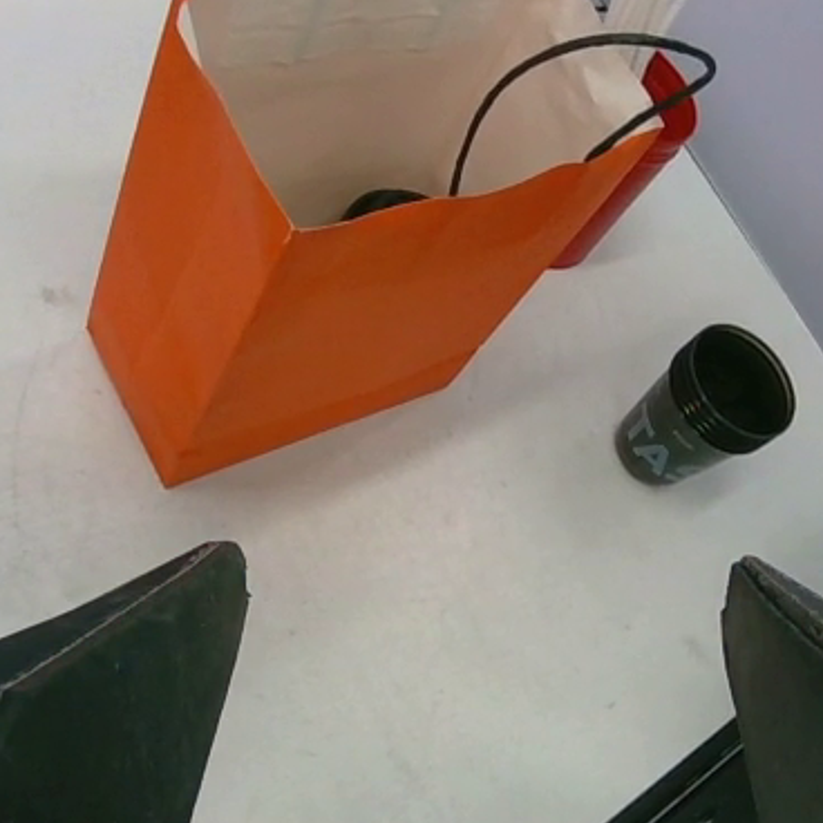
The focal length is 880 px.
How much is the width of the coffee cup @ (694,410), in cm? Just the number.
7.4
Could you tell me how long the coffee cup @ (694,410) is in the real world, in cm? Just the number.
13.5
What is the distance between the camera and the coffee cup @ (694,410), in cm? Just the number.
58.6
